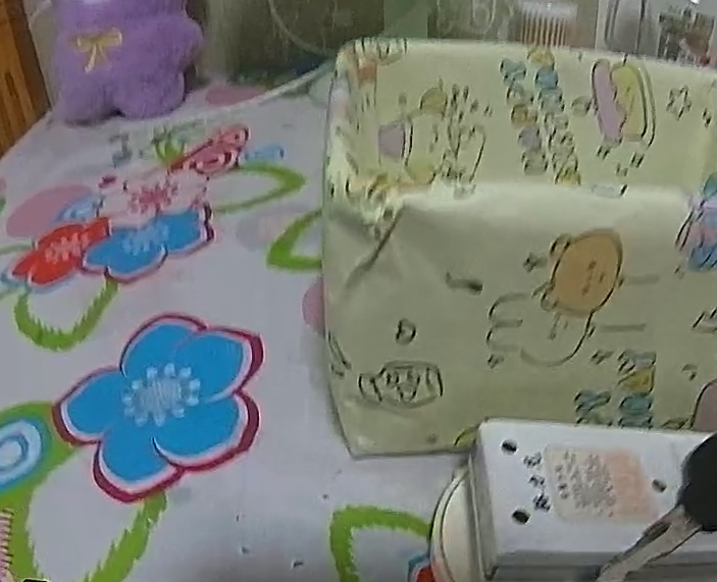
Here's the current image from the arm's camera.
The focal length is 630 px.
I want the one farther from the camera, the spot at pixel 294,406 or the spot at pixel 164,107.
spot at pixel 164,107
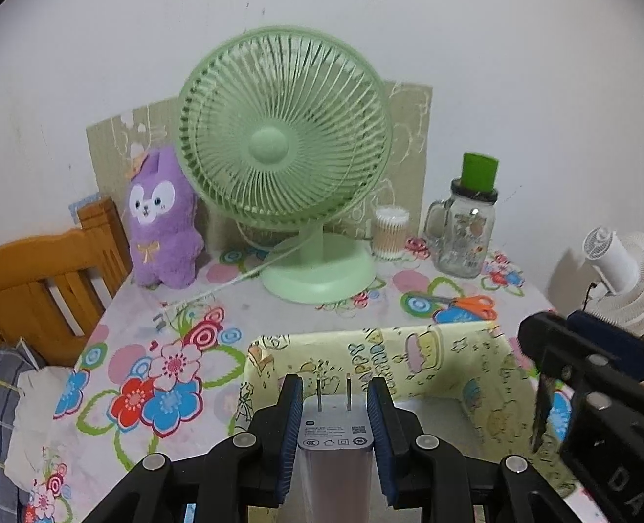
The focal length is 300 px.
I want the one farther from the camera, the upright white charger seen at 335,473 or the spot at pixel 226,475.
upright white charger seen at 335,473
